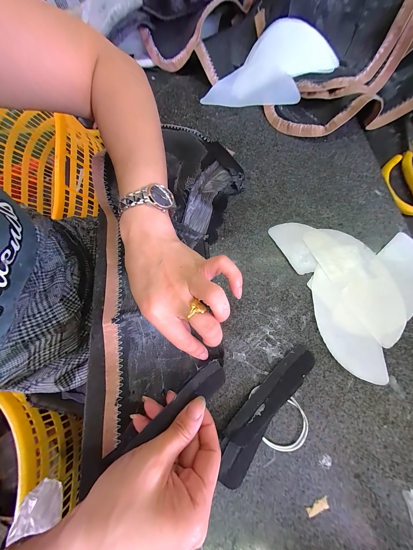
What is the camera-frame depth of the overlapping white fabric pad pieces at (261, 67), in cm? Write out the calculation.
Opposite edges: (222, 106), (307, 23)
Physical span across the view: about 18.7 cm
Apparent span = sqrt((307 - 222)^2 + (106 - 23)^2) = 119 px
Focal length: about 190 px
Depth = focal length * physical span / apparent span = 190 * 18.7 / 119 = 29.9 cm
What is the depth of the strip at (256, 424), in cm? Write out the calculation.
Opposite edges: (303, 346), (219, 482)
Physical span across the view: about 15.3 cm
Apparent span = sqrt((303 - 219)^2 + (482 - 346)^2) = 160 px
Depth = focal length * physical span / apparent span = 190 * 15.3 / 160 = 18.2 cm
